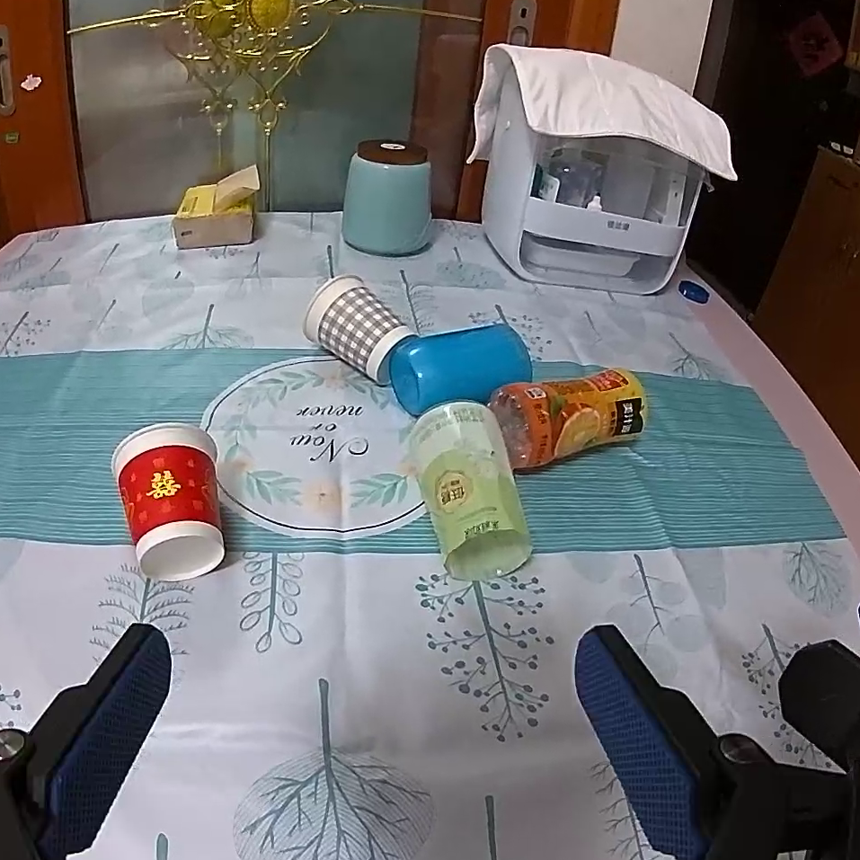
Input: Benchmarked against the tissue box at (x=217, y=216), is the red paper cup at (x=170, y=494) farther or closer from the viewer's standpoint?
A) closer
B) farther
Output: A) closer
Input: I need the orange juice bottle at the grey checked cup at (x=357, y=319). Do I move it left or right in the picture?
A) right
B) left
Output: B) left
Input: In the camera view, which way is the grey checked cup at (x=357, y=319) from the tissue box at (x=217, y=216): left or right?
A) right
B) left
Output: A) right
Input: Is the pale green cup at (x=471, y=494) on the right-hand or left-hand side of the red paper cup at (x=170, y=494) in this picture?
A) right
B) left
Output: A) right
